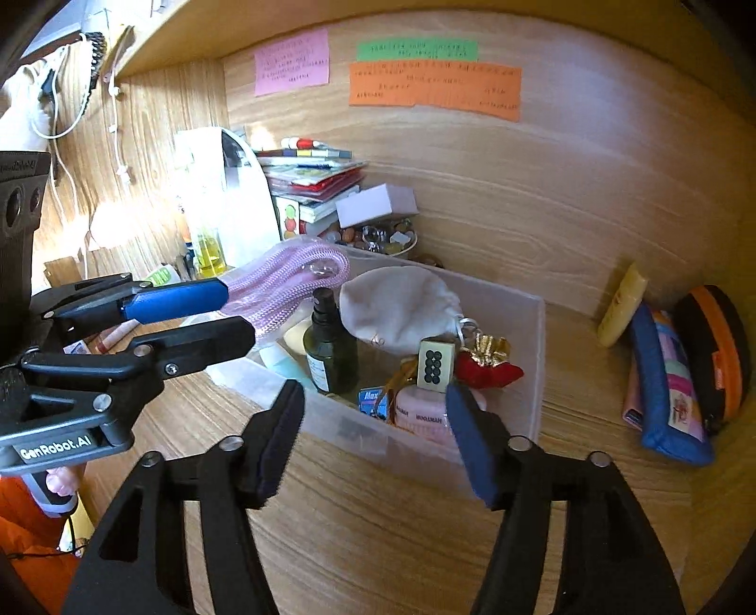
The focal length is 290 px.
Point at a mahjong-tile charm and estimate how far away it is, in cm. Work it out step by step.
Location: (436, 364)
Endpoints: (417, 364), (454, 368)
Span in pixels = √((454 - 417)² + (368 - 364)²) = 37 px
Actual span ≈ 2.6 cm
Distance from the camera = focal length × actual span / span in pixels = 290 × 2.6 / 37 = 20.4 cm
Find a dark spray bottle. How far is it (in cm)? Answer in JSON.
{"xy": [329, 350], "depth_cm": 21.0}
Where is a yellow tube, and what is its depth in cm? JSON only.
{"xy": [621, 305], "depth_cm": 23.6}
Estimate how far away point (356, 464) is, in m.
0.196
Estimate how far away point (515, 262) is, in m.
0.331
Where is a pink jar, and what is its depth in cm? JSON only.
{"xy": [421, 417], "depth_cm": 16.5}
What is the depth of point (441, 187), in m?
0.324
